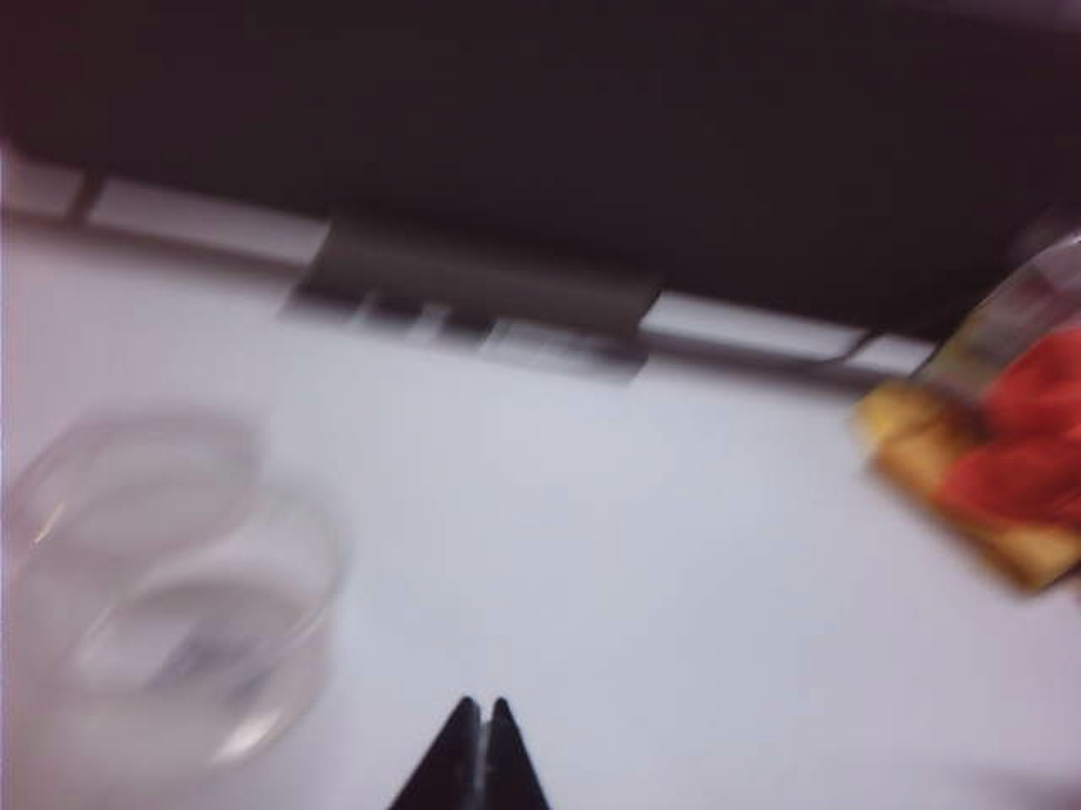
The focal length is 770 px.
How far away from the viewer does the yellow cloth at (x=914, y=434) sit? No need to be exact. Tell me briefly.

Estimated at 695 mm.

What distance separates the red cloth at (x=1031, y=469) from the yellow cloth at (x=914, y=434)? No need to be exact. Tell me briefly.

About 99 mm apart.

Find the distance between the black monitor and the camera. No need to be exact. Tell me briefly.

Around 739 mm.

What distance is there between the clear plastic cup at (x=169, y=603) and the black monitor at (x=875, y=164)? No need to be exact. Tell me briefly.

Straight line: 699 mm.

